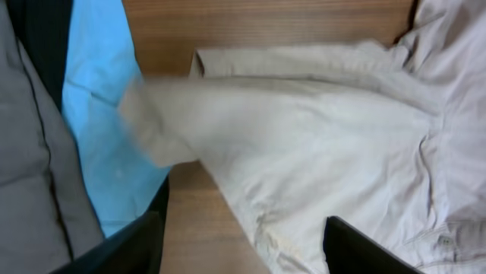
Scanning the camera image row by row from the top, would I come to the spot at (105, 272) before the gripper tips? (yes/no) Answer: No
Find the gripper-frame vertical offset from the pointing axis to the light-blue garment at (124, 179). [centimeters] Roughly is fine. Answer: 10 cm down
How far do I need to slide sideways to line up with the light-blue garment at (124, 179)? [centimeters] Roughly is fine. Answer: 14 cm left
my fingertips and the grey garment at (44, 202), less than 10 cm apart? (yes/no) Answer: No
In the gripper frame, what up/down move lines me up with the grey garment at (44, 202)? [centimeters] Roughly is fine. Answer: 11 cm down
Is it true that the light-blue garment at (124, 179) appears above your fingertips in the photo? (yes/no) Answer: Yes
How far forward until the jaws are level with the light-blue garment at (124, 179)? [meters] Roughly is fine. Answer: 0.17 m
